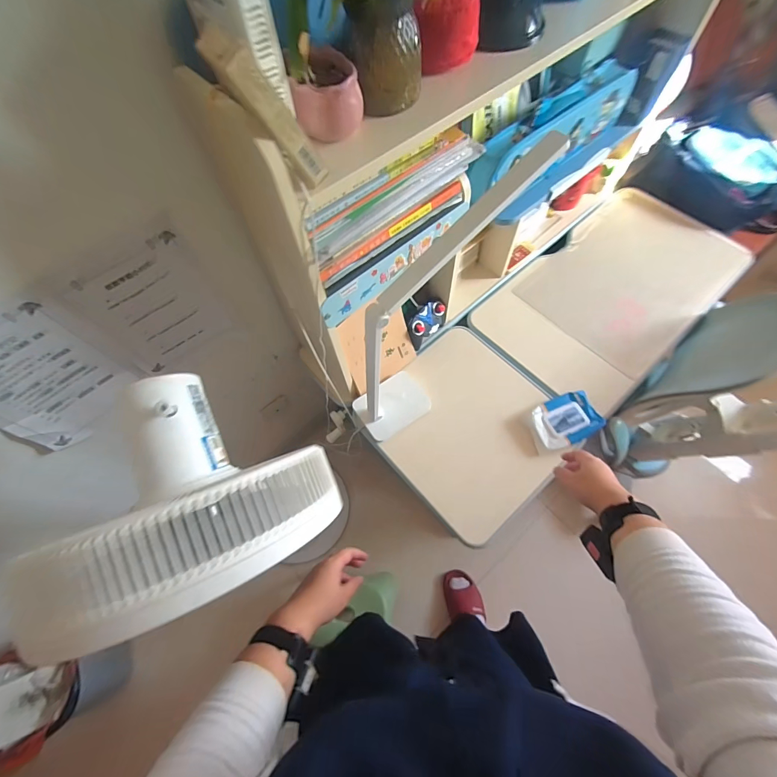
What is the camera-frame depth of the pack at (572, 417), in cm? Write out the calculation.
Edge pixels: (536, 437), (594, 408)
Actual size parallel to the image plane ≈ 15.4 cm
Apparent size = √((594 − 536)² + (437 − 408)²) = 65 px
Focal length ≈ 360 px
Depth = focal length × actual size ÷ apparent size = 360 × 15.4 ÷ 65 = 85.3 cm
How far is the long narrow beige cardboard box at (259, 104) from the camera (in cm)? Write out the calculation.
Edge pixels: (205, 25), (317, 186)
Actual size parallel to the image plane ≈ 19.9 cm
Apparent size = √((317 − 205)² + (186 − 25)²) = 196 px
Depth = focal length × actual size ÷ apparent size = 360 × 19.9 ÷ 196 = 36.6 cm
